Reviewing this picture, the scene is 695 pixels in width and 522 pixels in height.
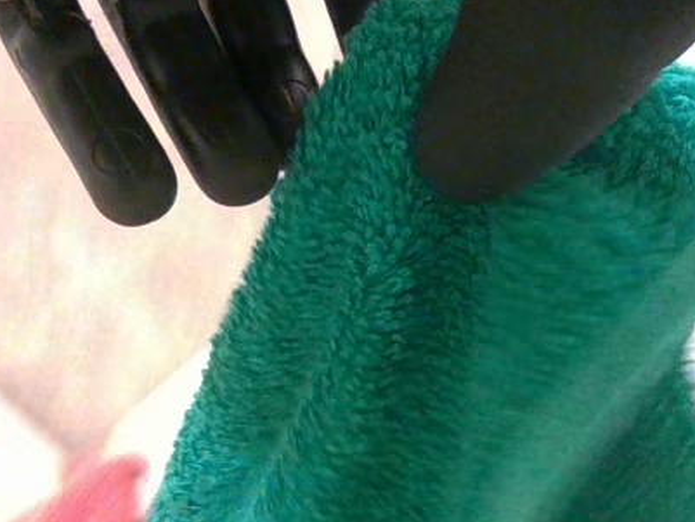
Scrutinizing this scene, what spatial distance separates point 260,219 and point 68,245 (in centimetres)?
17.5

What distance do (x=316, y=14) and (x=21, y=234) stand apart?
33.0cm

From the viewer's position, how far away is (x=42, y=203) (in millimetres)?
587

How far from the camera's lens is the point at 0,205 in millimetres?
579

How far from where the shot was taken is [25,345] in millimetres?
616

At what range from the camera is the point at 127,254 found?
61.7 centimetres

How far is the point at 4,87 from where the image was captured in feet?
1.817

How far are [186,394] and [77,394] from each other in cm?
12.3

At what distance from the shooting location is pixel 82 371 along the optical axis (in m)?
0.636

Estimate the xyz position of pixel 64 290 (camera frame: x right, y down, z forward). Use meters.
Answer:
(-0.258, 0.027, 0.612)

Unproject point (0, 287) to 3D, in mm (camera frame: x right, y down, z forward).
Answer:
(-311, 24, 597)

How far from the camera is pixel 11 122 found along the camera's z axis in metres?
0.563

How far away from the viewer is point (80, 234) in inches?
23.71

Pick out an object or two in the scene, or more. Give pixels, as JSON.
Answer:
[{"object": "green towel", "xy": [486, 396]}]
